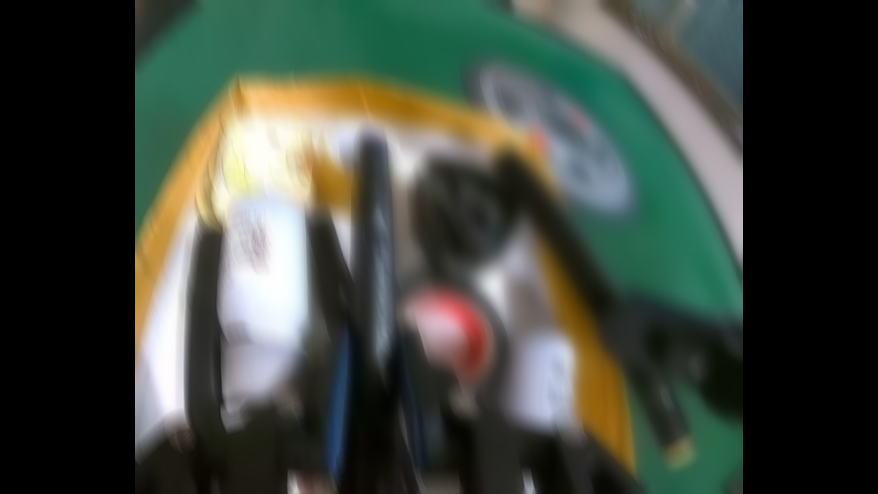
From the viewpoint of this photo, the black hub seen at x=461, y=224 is 161 millimetres away.
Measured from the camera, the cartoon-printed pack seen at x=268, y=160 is 138 millimetres away.
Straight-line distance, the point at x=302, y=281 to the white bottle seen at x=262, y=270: 15 millimetres.
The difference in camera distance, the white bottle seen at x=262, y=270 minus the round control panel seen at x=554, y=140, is -204 millimetres.
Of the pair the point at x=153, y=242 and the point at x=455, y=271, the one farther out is the point at x=455, y=271.
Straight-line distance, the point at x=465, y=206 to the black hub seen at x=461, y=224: 10 millimetres.
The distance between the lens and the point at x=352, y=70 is 241 millimetres.
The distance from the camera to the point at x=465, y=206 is 166 millimetres.
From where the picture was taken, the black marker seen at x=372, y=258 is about 118 millimetres away.
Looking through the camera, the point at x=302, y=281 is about 113 millimetres away.
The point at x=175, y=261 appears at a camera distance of 111 millimetres.
